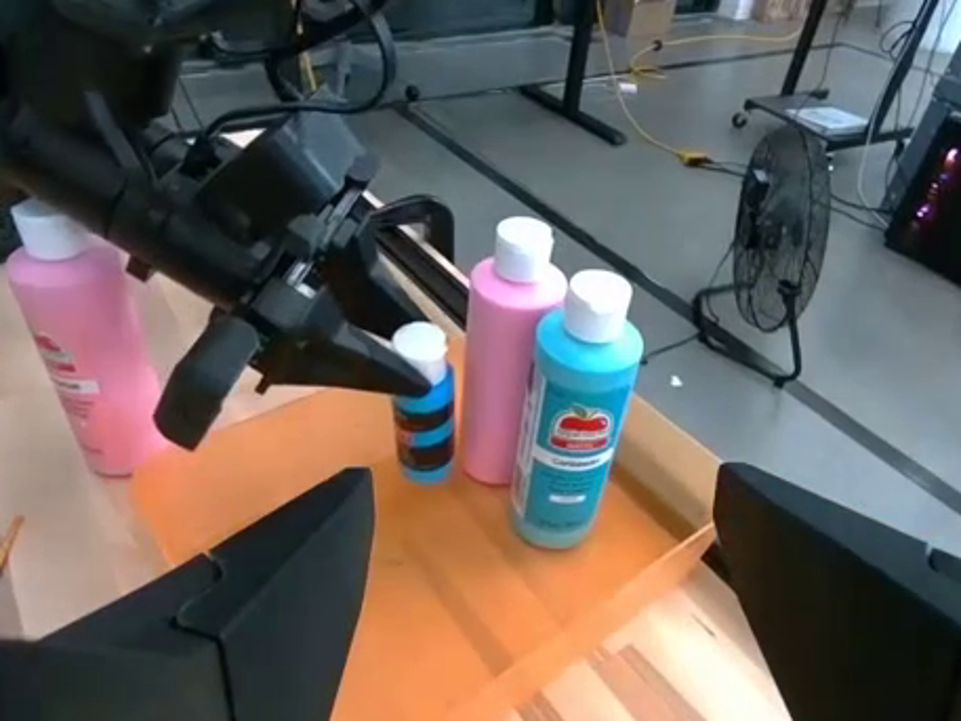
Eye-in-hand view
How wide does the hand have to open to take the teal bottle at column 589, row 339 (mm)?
48 millimeters.
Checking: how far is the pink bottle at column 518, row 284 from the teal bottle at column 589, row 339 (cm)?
5.3 centimeters.
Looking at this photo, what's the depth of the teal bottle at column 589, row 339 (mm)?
298 millimeters.
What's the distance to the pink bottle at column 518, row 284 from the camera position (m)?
0.331 meters.
